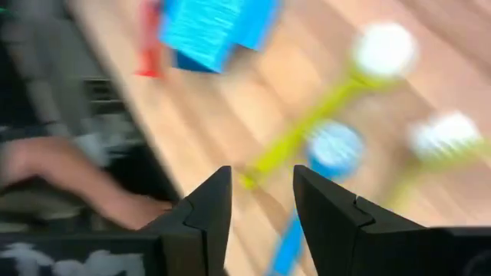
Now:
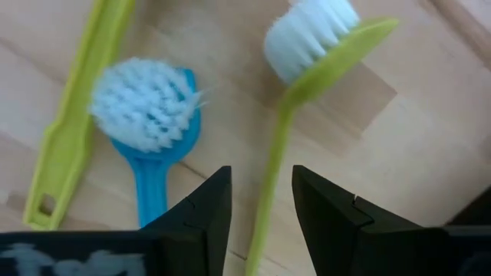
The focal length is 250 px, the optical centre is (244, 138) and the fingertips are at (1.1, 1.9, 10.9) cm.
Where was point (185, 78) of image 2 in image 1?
[355, 136]
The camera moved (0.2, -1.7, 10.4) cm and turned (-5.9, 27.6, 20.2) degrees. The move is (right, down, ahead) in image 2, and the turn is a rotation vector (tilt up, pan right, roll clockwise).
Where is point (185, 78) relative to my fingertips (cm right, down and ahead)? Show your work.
In image 1: (355, 136)
Lens distortion: small
With the camera's turn undone = (355, 136) rotated by (5.9, -27.6, -20.2) degrees = (219, 96)
Parallax in x = 219 - 185 = 34 px
Pixels from centre = 219 - 244 = -25 px
Depth = (focal length * move right - pixels from centre * move ahead) / parallax = (250 * 0.2 - (-25) * 10.4) / 34 = (50 - (-260)) / 34 = 310 / 34 = 9.1 cm
Right of the camera = (x - centre x) * depth / focal length = (185 - 244) * 9.1 / 250 = -2.1 cm
Down from the camera = (y - centre y) * depth / focal length = (78 - 138) * 9.1 / 250 = -2.2 cm
Offset = (right, down, depth) - fingertips = (-2.1, -2.2, 9.1) - (1.1, 1.9, 10.9) = (-3.2, -4.1, -1.8) cm
Between the fingers? no
